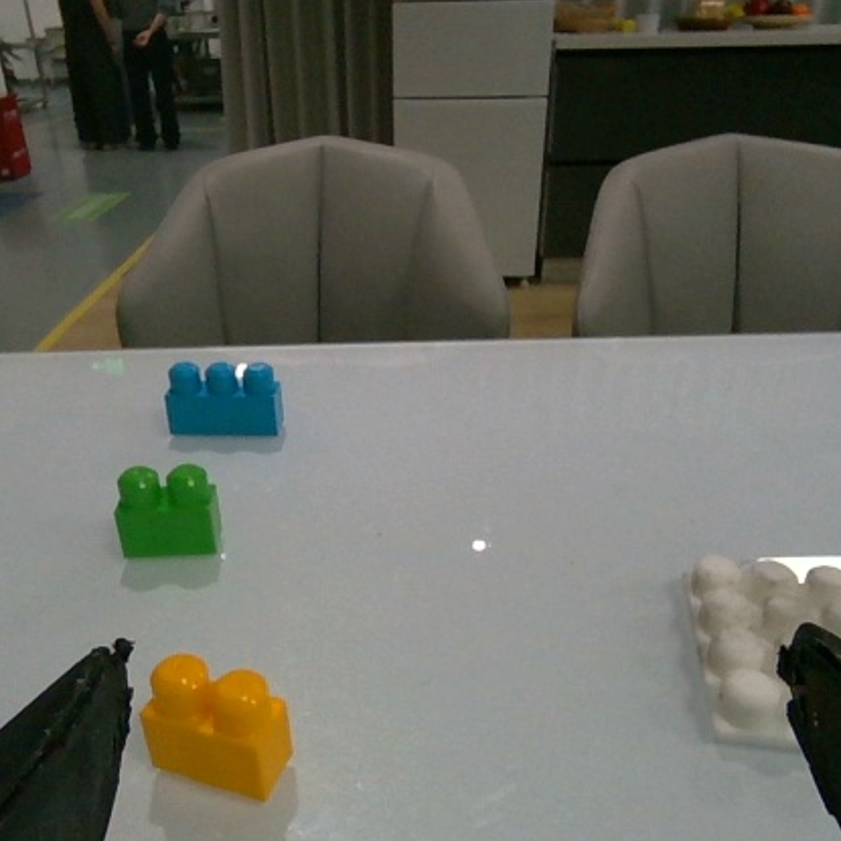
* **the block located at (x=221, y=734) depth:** 14.6 in.
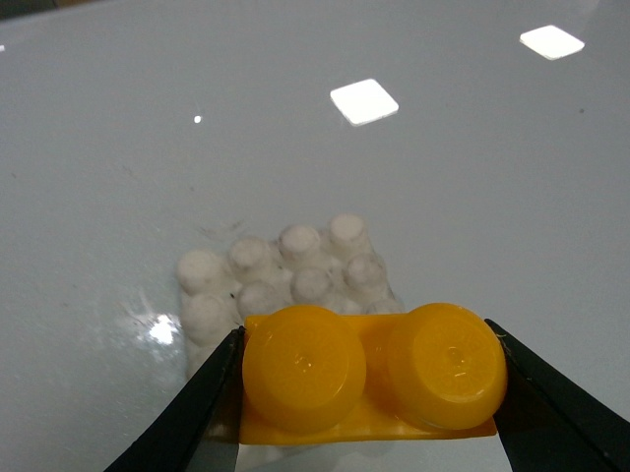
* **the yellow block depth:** 3.1 in.
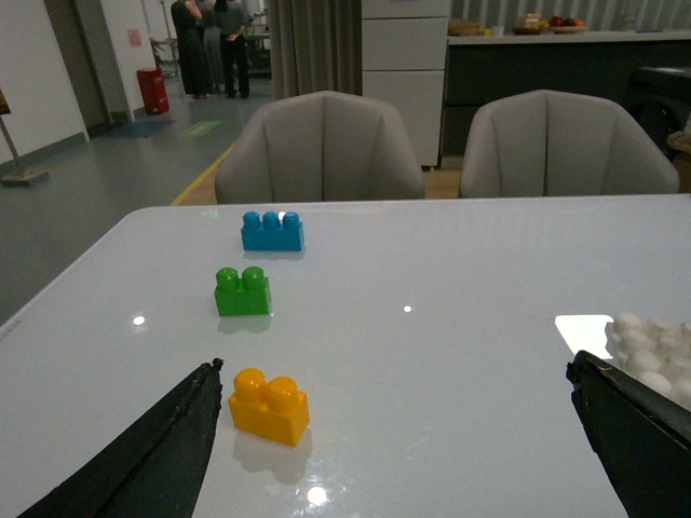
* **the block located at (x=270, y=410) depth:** 14.5 in.
